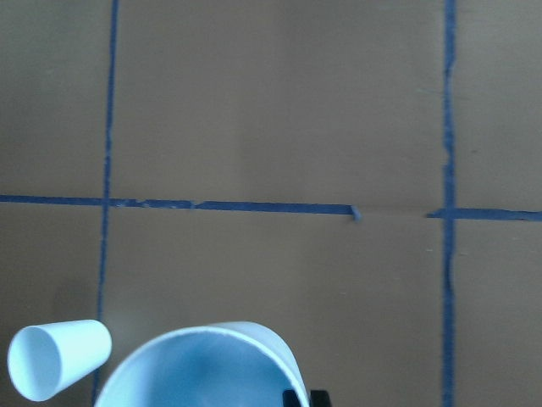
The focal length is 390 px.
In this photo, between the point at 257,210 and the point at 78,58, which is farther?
the point at 78,58

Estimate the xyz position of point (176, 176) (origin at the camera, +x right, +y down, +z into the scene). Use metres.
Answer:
(-0.112, -0.030, 0.461)

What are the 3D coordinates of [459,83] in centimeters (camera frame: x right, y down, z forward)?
(17.5, -11.1, 36.6)

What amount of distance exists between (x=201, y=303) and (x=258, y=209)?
4.94 inches

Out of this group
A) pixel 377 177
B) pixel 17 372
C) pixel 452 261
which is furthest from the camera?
pixel 17 372

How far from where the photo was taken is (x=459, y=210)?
1.179ft

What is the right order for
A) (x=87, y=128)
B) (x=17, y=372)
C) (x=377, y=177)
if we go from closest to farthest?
(x=377, y=177), (x=17, y=372), (x=87, y=128)

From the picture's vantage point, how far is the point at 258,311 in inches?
16.45

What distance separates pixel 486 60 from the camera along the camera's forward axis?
0.36 metres

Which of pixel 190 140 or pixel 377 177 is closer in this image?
pixel 377 177

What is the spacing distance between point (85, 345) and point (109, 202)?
0.17 metres

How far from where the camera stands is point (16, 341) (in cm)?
42.2

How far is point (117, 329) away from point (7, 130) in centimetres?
33.1

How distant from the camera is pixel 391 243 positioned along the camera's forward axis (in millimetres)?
377

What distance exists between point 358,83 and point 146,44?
10.60 inches

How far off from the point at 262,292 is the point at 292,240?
2.56 inches

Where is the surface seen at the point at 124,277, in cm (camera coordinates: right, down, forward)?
(-18.1, 9.2, 47.8)

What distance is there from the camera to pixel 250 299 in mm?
422

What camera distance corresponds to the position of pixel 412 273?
1.212 feet

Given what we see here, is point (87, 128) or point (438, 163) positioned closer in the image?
point (438, 163)

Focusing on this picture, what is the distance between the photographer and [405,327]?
1.209ft

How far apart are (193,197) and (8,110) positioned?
13.07 inches

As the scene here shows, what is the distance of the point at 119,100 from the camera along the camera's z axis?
0.49 m
